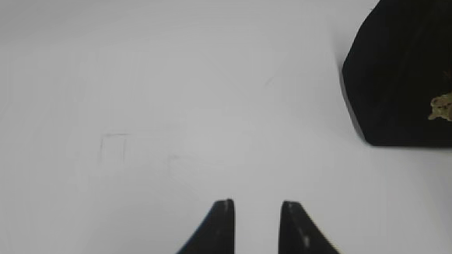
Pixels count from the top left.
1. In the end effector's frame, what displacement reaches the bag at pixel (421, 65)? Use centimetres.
Roughly 14.6 centimetres right, 0.6 centimetres up and 23.5 centimetres forward.
